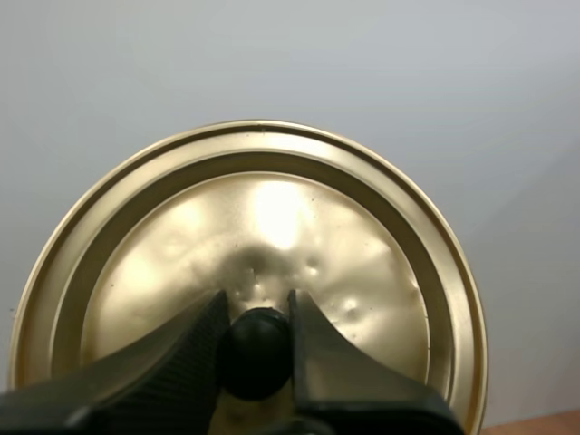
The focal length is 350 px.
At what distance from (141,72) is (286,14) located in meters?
0.185

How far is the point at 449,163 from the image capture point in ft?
1.630

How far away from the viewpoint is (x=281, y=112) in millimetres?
443

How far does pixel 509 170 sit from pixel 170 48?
489 mm

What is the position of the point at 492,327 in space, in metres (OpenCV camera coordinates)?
(0.322, 0.182, 0.574)

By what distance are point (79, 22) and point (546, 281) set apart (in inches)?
29.39

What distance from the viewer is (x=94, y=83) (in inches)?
16.00

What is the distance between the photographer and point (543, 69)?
488mm

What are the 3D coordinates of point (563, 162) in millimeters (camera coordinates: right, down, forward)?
(400, -81, 524)

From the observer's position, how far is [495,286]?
1.823ft

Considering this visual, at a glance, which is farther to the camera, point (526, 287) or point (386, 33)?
point (526, 287)

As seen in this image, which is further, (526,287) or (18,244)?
(526,287)

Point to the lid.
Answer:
(273,218)

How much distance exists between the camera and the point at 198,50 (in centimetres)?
41.4

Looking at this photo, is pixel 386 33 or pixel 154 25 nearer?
pixel 154 25

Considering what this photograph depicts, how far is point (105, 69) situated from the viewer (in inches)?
15.91

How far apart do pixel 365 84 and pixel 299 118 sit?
97mm

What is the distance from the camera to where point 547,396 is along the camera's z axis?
62.6 centimetres
